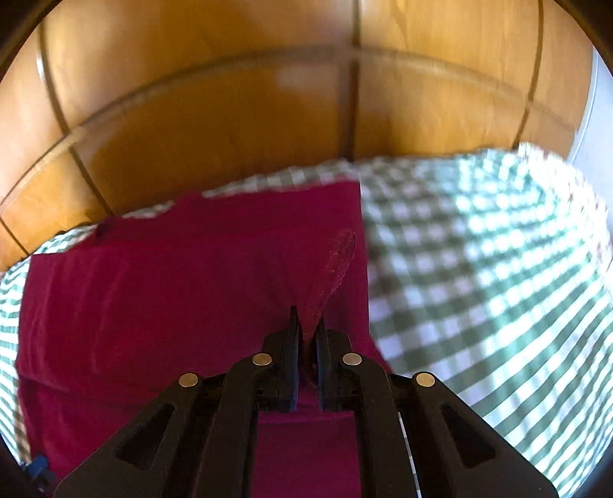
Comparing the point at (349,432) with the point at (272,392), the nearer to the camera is the point at (272,392).
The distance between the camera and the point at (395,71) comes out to 21.8cm.
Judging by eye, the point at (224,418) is 4.7cm from the camera.
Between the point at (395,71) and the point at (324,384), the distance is 33.4cm.
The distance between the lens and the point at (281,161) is 30.0cm.
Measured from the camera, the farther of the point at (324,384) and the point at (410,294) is the point at (410,294).
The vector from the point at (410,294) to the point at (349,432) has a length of 10.5cm.
